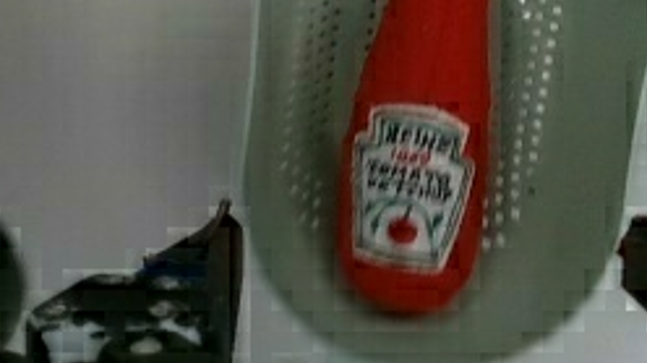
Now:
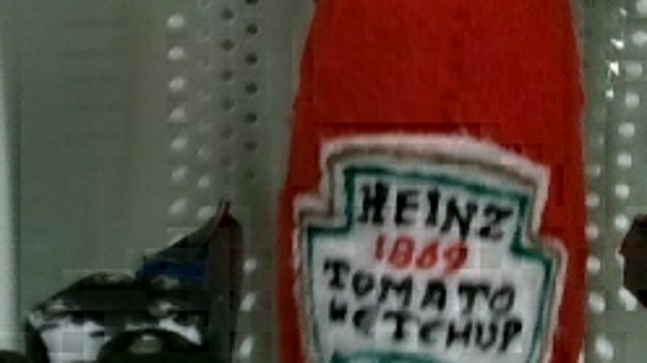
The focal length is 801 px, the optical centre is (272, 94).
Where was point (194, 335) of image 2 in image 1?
on the gripper
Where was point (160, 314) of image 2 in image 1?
on the gripper
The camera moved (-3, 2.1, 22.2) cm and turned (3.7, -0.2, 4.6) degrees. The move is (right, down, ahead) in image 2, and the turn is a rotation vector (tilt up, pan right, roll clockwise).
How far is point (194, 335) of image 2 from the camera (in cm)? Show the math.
Same point in image 1: it moves with the camera, so can't triangulate
Depth ~ 11.0 cm
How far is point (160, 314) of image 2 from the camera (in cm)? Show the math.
Same point in image 1: it moves with the camera, so can't triangulate
Depth ~ 11.6 cm
